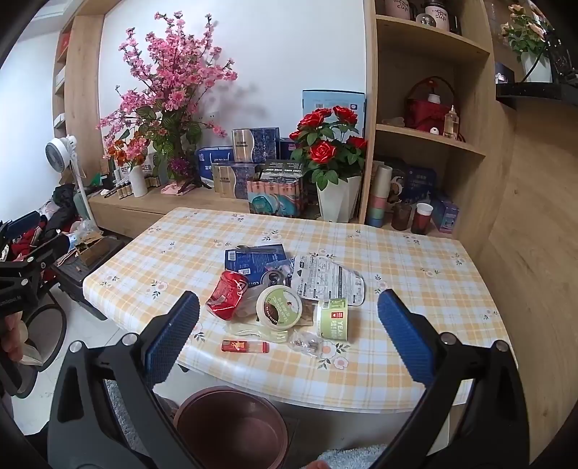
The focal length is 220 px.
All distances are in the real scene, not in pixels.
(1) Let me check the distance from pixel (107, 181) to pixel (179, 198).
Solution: Just about 92.0cm.
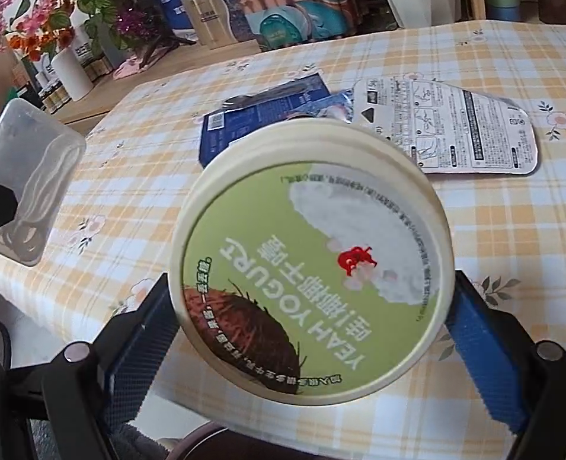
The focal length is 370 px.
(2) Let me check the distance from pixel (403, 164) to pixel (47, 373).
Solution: Just about 10.2cm.
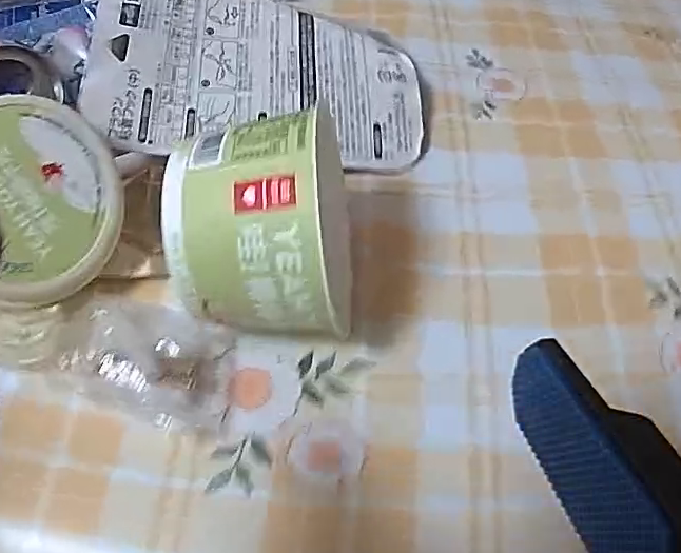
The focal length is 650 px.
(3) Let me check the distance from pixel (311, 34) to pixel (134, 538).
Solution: Just about 25.5cm.
